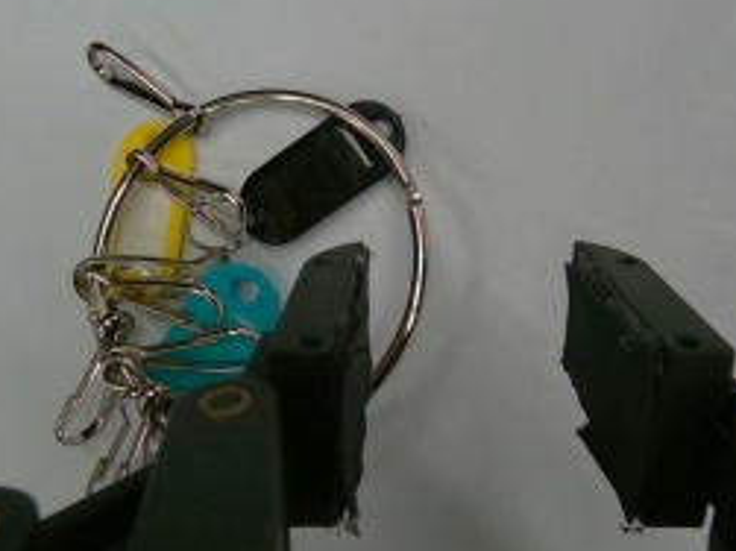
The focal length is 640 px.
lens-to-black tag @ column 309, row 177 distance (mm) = 161
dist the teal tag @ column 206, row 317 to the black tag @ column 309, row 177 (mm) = 44
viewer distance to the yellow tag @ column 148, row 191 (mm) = 174
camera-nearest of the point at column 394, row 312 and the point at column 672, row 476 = point at column 672, row 476
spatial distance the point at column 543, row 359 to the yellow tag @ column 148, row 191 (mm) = 112
